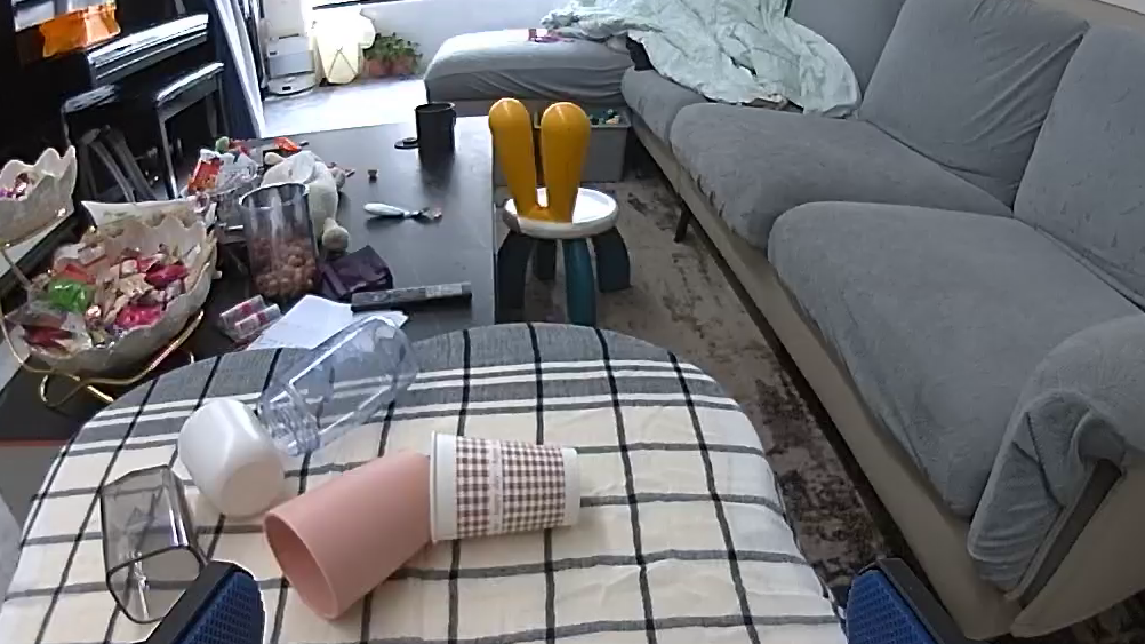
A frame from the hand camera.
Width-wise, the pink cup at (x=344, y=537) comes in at 7 centimetres.
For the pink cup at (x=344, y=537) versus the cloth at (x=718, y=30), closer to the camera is the pink cup.
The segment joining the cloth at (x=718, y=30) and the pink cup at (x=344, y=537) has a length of 228 centimetres.
